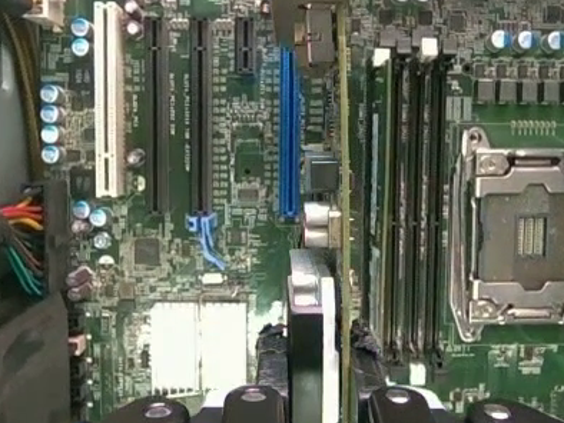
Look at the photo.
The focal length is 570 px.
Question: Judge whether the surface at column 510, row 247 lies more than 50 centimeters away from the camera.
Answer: no

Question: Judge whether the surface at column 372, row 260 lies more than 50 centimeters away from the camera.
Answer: no

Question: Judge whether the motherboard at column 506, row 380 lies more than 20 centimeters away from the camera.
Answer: yes

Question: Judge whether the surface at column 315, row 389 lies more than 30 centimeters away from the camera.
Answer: no

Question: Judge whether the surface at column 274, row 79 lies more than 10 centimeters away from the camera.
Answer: yes

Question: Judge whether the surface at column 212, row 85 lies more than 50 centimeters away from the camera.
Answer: no

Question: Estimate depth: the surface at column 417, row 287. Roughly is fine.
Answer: Looks like 27 centimeters.

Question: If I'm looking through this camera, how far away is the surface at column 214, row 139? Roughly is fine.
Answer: Looks like 26 centimeters.

